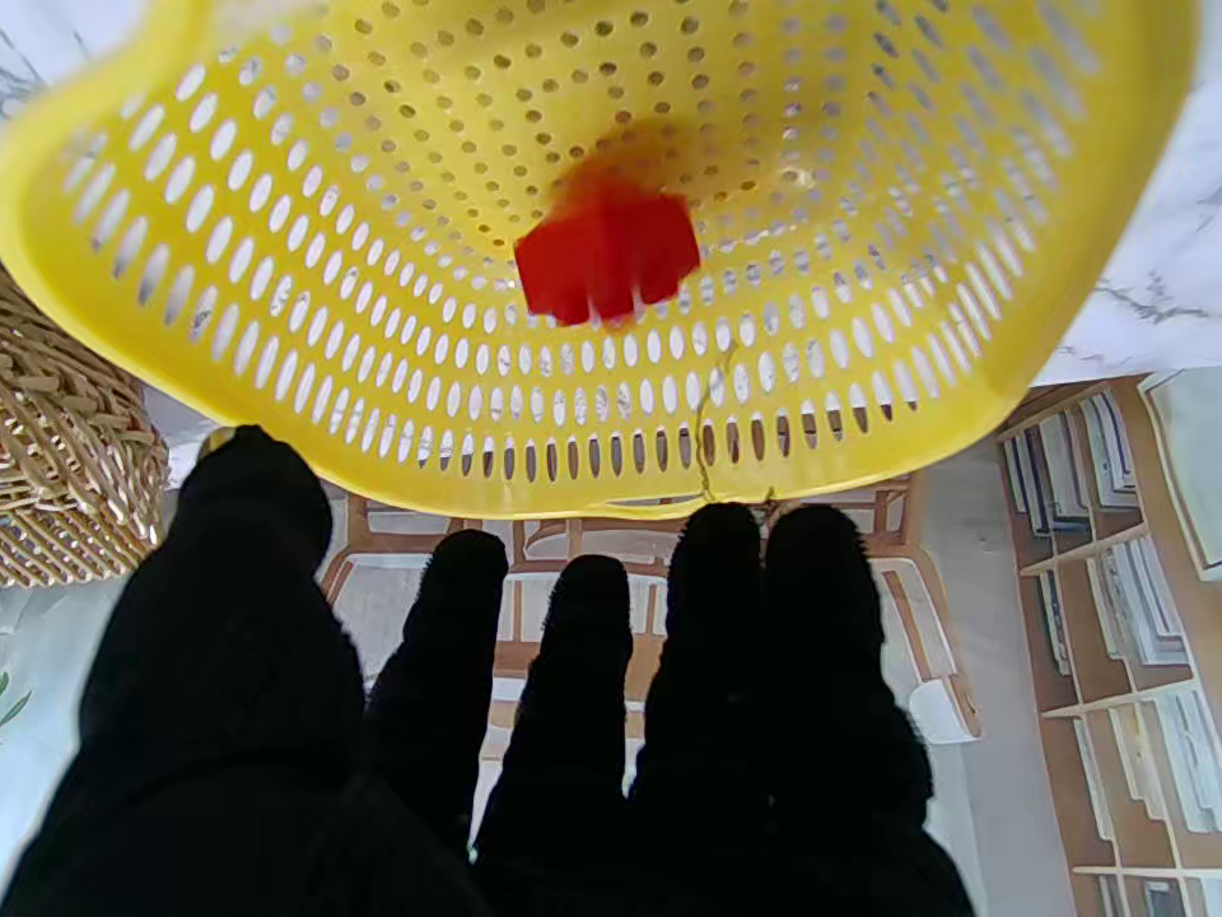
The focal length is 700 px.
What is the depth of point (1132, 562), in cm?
56.7
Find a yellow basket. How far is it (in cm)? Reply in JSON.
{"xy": [265, 195], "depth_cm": 15.0}
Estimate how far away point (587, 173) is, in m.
0.168
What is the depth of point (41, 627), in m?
0.753
